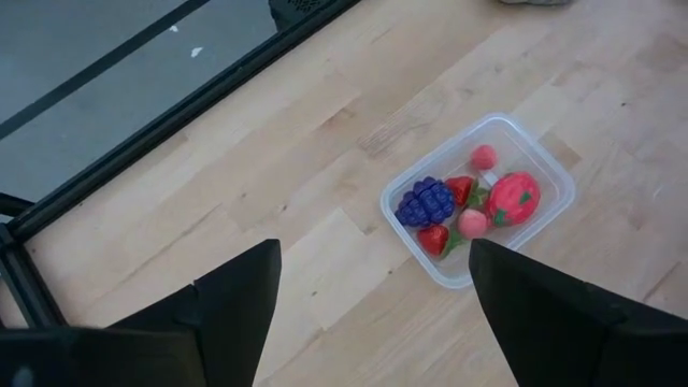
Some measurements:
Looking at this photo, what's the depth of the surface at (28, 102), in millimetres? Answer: About 1461 millimetres.
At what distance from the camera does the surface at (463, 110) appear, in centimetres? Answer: About 42.7 centimetres.
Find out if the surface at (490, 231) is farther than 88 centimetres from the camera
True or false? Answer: False.
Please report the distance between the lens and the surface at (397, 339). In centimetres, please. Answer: About 35.5 centimetres.
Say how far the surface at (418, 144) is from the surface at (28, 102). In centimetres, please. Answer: About 180.8 centimetres.
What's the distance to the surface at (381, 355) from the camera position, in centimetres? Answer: About 35.2 centimetres.
